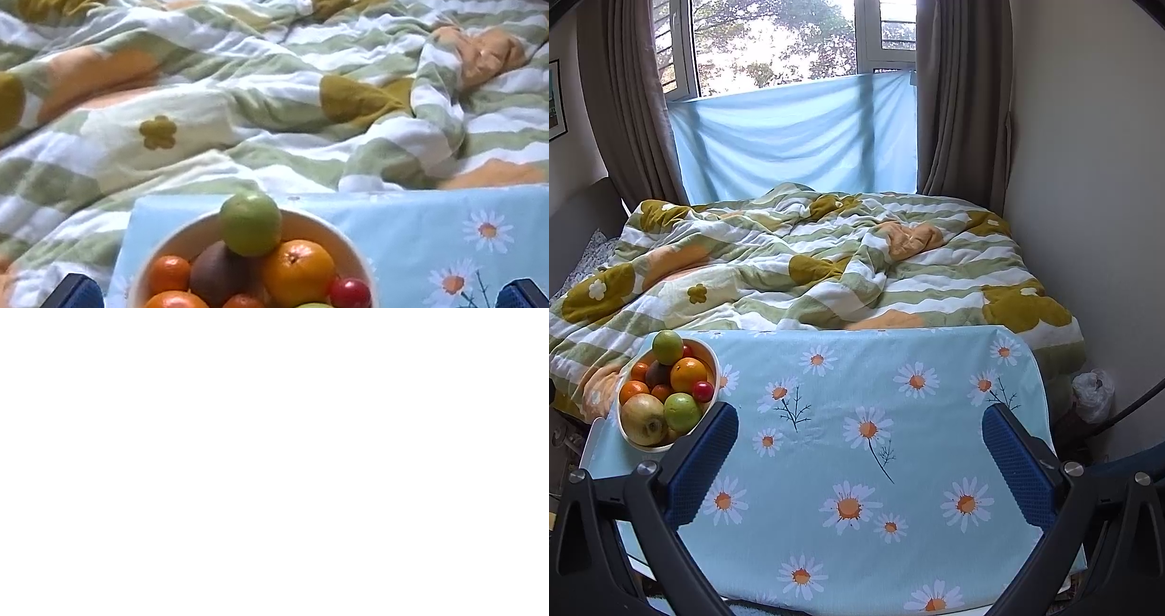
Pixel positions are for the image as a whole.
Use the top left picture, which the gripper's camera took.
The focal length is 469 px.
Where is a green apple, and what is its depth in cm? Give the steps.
Position in the image: (251, 222)
Opposite edges: (250, 190), (250, 257)
Apparent size = 257 − 190 = 67 px
Physical size ≈ 5.3 cm
Distance from the camera = focal length × physical size / apparent size = 469 × 5.3 / 67 = 37.1 cm
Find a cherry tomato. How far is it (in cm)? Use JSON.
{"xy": [351, 294], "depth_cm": 33.6}
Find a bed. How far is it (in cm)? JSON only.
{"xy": [228, 92], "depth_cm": 84.5}
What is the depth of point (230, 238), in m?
0.359
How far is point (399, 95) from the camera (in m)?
0.871
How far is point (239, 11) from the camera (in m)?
1.087
